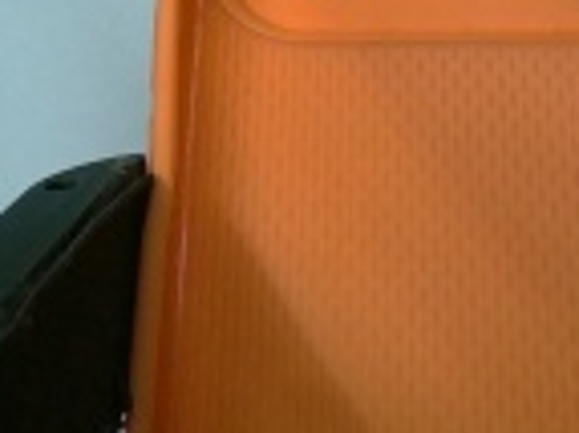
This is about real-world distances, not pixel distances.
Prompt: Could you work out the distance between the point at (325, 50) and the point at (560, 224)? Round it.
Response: 3 centimeters

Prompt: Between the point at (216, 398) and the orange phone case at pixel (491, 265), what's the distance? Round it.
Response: 3 centimeters

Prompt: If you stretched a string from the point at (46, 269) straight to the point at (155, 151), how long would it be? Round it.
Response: 2 centimeters

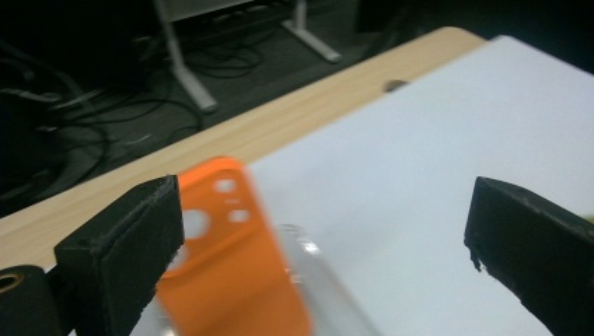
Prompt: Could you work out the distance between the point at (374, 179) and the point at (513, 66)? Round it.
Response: 34 centimeters

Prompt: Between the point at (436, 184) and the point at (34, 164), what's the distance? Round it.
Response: 125 centimeters

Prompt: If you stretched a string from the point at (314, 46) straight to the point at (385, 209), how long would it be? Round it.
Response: 158 centimeters

